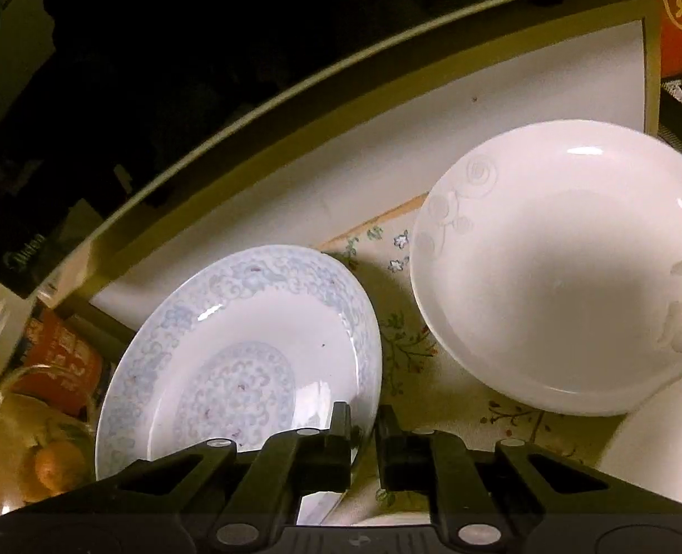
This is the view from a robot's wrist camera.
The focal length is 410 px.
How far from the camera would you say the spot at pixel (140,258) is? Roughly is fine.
around 27 centimeters
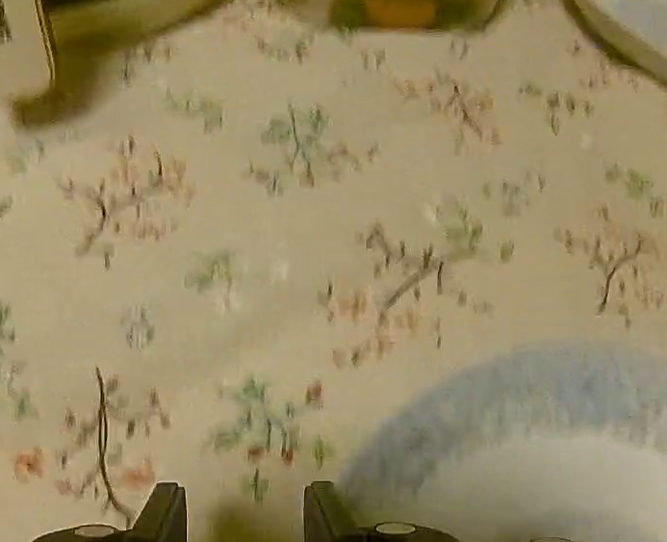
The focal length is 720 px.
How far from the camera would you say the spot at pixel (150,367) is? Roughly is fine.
around 22 centimeters
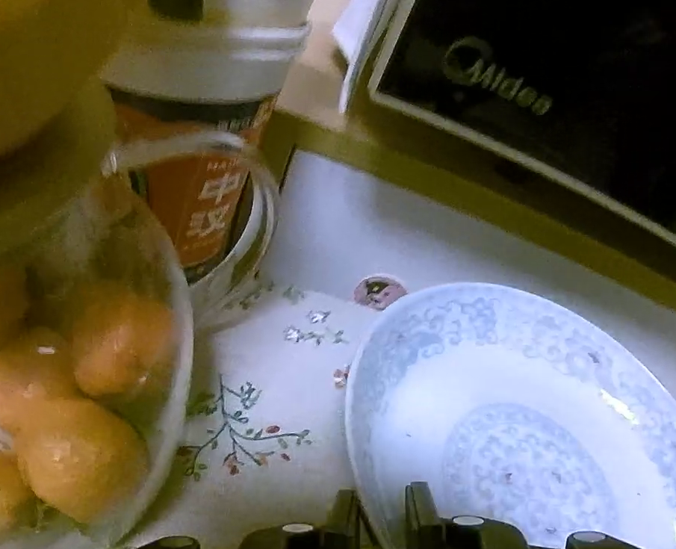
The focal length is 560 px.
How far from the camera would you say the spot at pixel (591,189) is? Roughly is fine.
around 19 centimeters
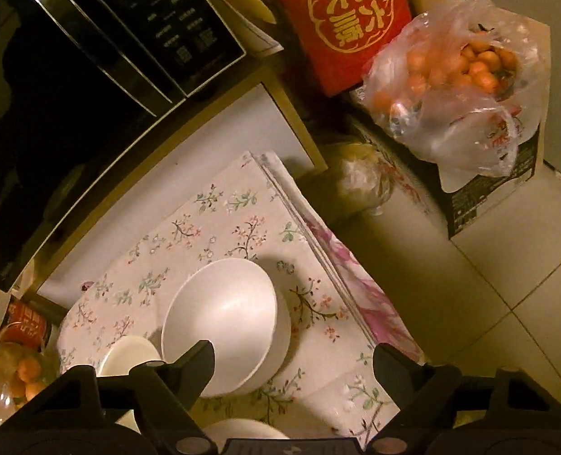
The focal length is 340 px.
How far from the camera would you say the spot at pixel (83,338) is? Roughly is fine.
around 39 centimeters
